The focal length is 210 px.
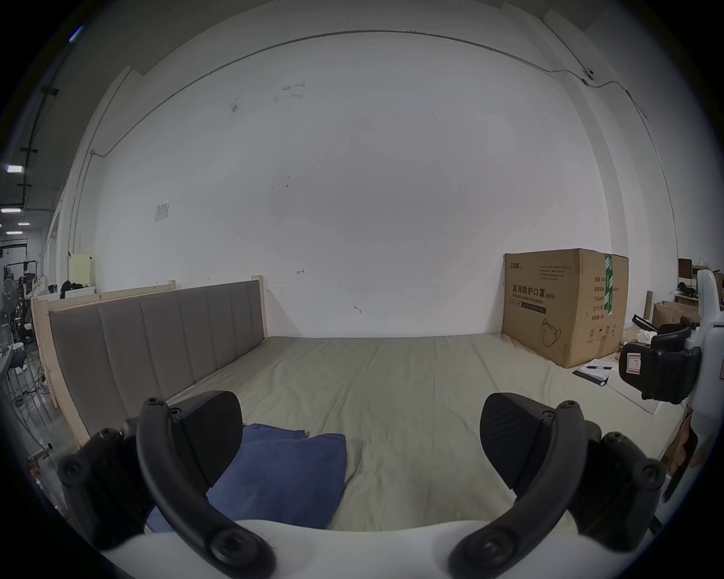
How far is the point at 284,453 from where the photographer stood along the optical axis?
347 mm

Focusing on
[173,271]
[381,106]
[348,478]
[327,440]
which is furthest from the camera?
[173,271]

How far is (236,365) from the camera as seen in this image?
2.628 feet

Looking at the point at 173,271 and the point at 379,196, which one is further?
the point at 173,271

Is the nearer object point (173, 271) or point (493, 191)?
point (493, 191)

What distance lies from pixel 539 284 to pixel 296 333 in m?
1.375

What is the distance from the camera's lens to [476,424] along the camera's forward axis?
0.426m

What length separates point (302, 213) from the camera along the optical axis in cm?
118.4

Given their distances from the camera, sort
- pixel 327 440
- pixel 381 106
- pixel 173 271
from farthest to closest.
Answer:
1. pixel 173 271
2. pixel 381 106
3. pixel 327 440

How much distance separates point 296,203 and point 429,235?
801 millimetres

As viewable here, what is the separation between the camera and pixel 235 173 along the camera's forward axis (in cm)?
118.2

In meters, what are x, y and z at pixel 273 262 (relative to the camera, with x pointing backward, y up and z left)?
(-1.222, 0.172, 0.537)

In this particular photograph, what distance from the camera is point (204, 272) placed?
1261 mm

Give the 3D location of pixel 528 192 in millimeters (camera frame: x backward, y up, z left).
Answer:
(-1056, 655, -1109)

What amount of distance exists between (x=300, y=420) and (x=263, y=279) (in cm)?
97.0

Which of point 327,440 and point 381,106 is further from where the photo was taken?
point 381,106

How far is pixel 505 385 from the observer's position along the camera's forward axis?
0.578 metres

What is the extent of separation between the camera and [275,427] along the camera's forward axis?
17.47 inches

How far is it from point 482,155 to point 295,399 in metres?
1.626

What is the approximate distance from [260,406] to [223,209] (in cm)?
131.0

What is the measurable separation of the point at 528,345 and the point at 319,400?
1.036m

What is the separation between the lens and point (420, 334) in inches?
47.53

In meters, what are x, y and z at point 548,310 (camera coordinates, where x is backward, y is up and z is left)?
(-0.740, -0.090, -0.858)
